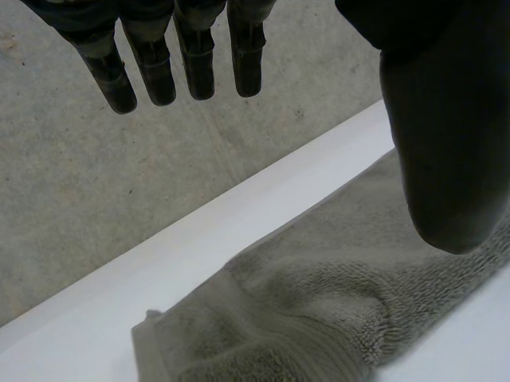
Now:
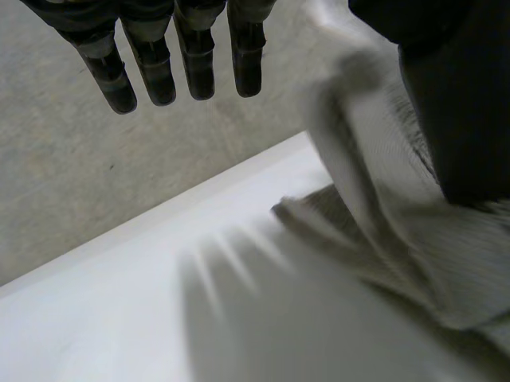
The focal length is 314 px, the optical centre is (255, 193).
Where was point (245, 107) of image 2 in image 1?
[244, 133]
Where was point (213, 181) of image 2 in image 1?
[221, 200]
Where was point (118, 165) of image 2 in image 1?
[136, 190]
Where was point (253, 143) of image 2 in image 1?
[252, 164]
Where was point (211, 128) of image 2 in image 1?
[216, 153]
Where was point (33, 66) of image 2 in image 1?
[59, 106]
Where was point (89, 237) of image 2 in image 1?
[112, 257]
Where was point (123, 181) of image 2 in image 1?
[141, 204]
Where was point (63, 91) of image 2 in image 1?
[86, 127]
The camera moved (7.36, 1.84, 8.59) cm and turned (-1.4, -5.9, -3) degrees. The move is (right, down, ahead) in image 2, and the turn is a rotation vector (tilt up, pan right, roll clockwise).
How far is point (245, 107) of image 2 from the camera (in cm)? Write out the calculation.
Match in image 1: (244, 133)
Lens distortion: small
Corrected for the turn = (244, 133) rotated by (1.4, 5.9, 3) degrees = (280, 125)
Shift in x = 280 - 245 = 35 px
Pixels from centre = 280 - 255 = 25 px
Depth = (focal length * move right - pixels from centre * move ahead) / shift = (314 * 7.36 - 25 * 8.59) / 35 = (2311.04 - 214.75) / 35 = 2096.29 / 35 = 59.9 cm
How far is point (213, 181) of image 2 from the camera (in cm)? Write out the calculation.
Match in image 1: (221, 200)
Lens distortion: small
Corrected for the turn = (221, 200) rotated by (1.4, 5.9, 3) degrees = (253, 191)
Shift in x = 253 - 213 = 40 px
Pixels from centre = 253 - 255 = -2 px
Depth = (focal length * move right - pixels from centre * move ahead) / shift = (314 * 7.36 - (-2) * 8.59) / 40 = (2311.04 - (-17.18)) / 40 = 2328.22 / 40 = 58.2 cm
